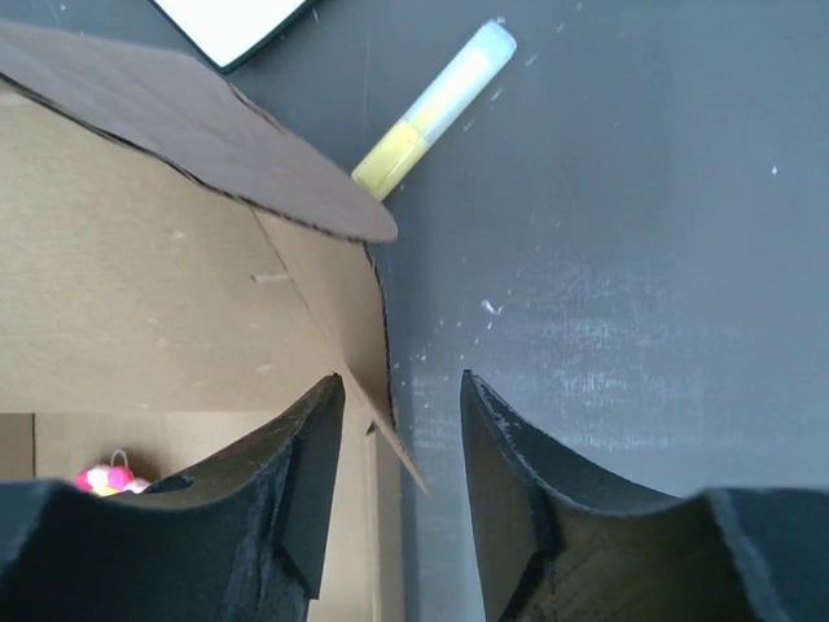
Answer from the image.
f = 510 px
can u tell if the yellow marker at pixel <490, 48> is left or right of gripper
right

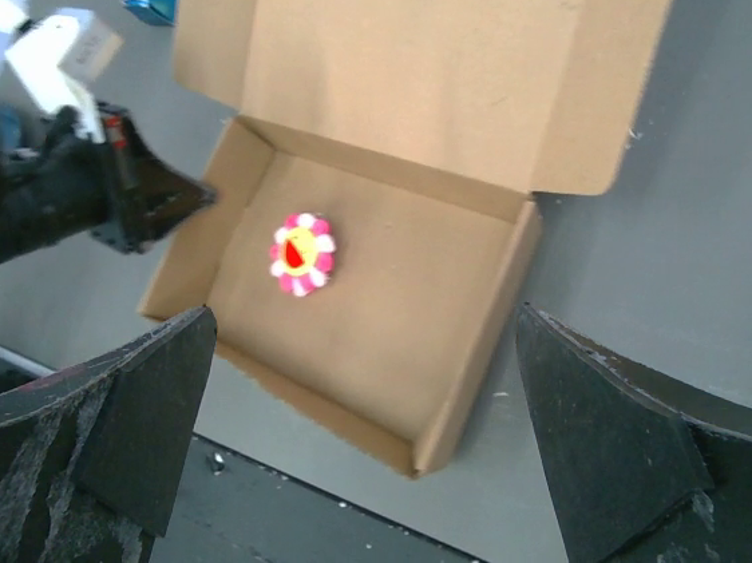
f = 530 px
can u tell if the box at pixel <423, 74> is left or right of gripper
right

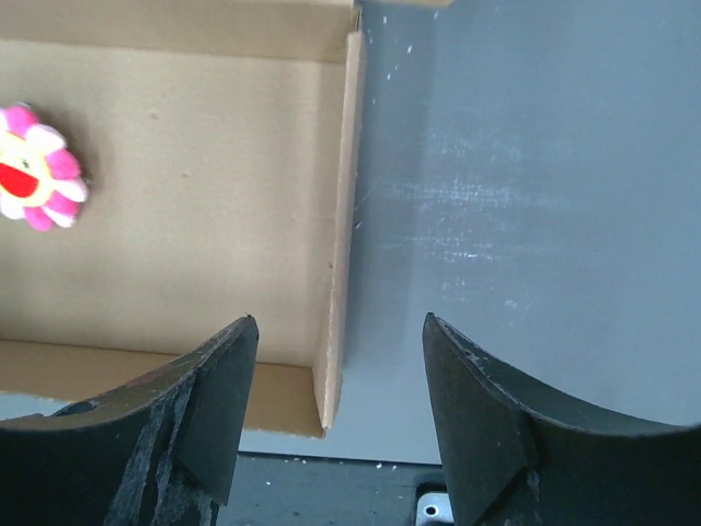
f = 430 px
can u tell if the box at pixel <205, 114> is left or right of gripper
left

